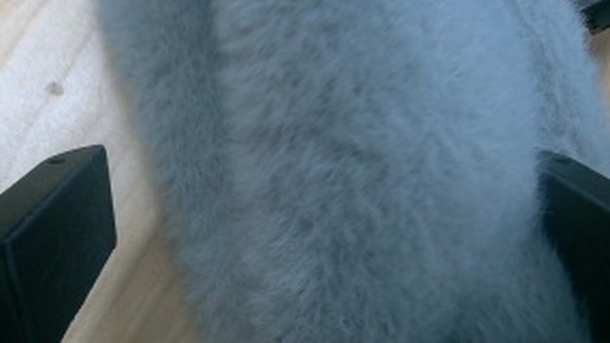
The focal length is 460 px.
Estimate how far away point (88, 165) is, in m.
0.09
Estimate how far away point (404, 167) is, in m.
0.08
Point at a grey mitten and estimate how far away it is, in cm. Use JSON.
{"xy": [348, 167], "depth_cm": 8.2}
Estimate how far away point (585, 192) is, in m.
0.08
